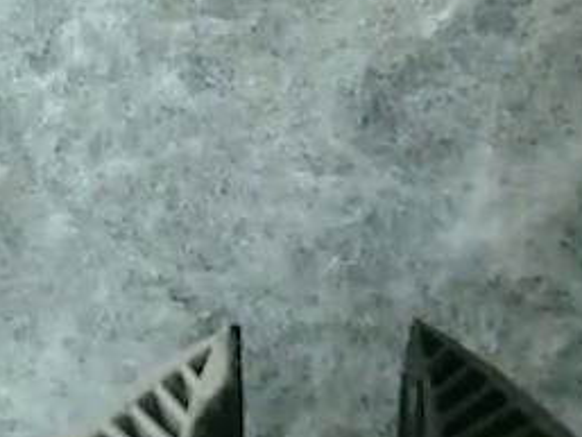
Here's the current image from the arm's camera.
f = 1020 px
Please compute the straight-line distance between the spot at (302, 218) and the spot at (152, 236). Use cm. No need to be exact. Tell me briefly.
Looks like 2 centimetres.
Between the spot at (411, 44) and the spot at (309, 254), how far is it? Use cm. No need to be exact. Tell me briefly.
Looks like 4 centimetres.
What's the range from the camera to the spot at (313, 232)? Use cm. No need to be exact. Answer in a sentence.
The depth is 15 centimetres.
